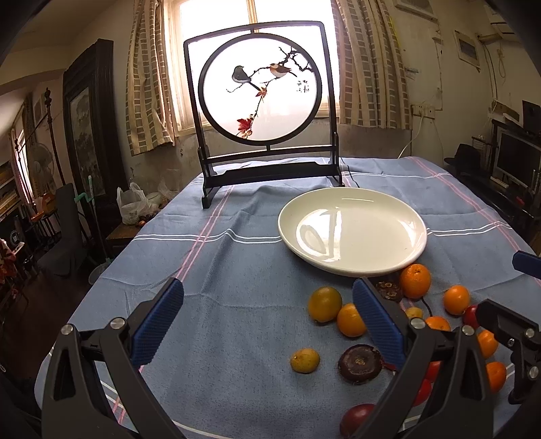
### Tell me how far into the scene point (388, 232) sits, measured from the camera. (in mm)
Maybe 318 millimeters.

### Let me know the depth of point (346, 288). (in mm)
245 millimeters from the camera.

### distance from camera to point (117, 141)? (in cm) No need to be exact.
It's 115 centimeters away.

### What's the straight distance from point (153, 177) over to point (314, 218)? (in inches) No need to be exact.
54 inches

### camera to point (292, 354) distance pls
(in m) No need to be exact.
Somewhere near 0.18 meters.

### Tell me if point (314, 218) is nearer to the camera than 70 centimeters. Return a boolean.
true

